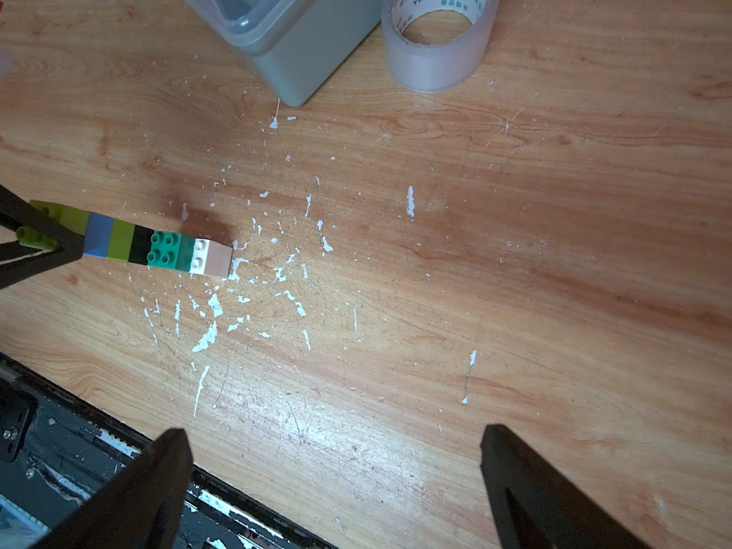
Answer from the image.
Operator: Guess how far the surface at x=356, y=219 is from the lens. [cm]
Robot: 30.3 cm
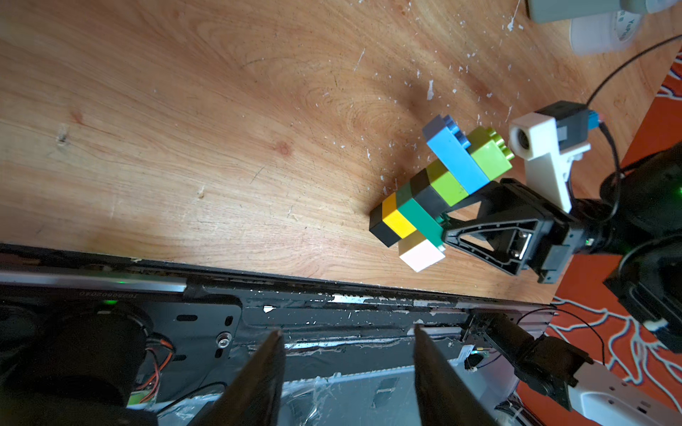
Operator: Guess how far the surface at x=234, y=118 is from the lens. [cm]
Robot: 18.9 cm
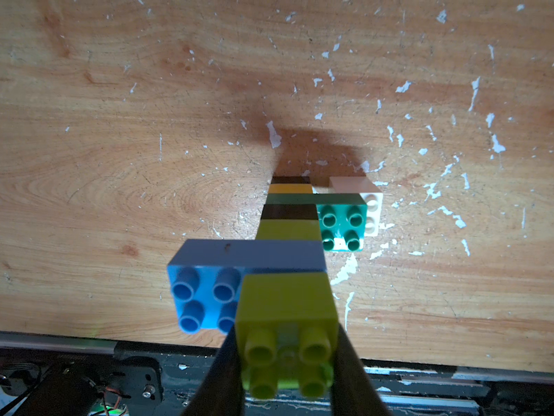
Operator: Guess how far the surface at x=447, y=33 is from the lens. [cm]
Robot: 15.2 cm
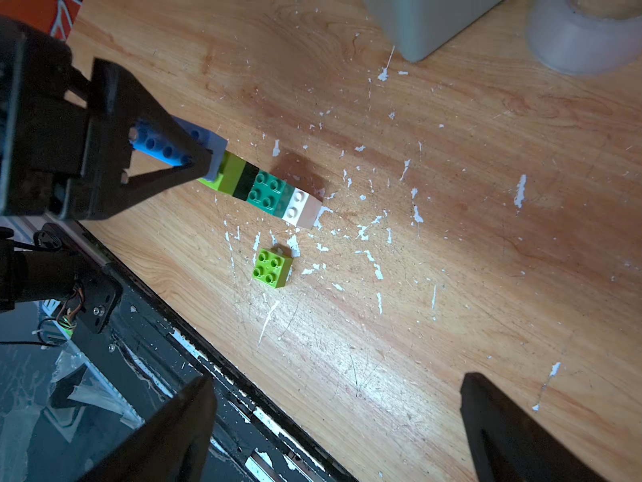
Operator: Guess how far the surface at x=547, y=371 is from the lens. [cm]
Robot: 21.4 cm
